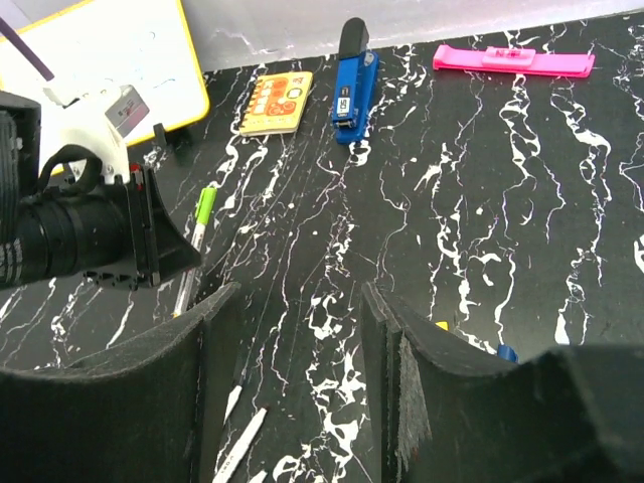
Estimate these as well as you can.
### The green cap located at <202, 213> lands on which side, left or right, if the image is flipped side-to-side?
Right

### Suppose the green cap located at <202, 213> gets nudged to the right in the picture; would it end up more centred?
Yes

